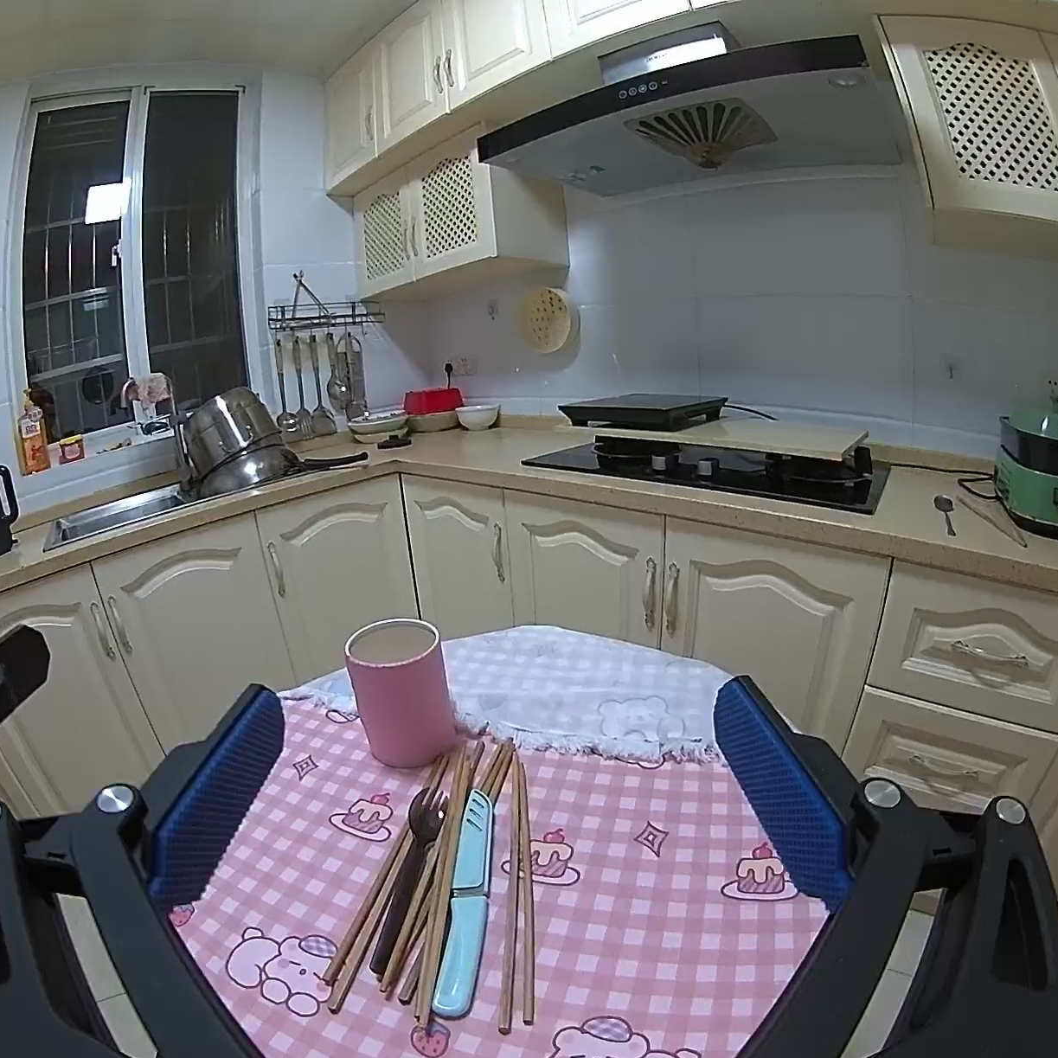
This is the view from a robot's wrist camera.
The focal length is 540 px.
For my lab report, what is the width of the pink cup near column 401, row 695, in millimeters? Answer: Looks like 80 millimeters.
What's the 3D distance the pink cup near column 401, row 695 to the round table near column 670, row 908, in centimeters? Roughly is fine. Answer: ~26 centimeters
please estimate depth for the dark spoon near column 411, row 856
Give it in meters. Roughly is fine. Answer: 0.33 meters or so.
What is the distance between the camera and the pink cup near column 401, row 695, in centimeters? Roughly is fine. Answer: About 41 centimeters from the camera.
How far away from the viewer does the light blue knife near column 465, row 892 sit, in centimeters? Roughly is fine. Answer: I'd estimate 29 centimeters.
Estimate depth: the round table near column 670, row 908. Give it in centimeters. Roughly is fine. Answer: Looks like 27 centimeters.
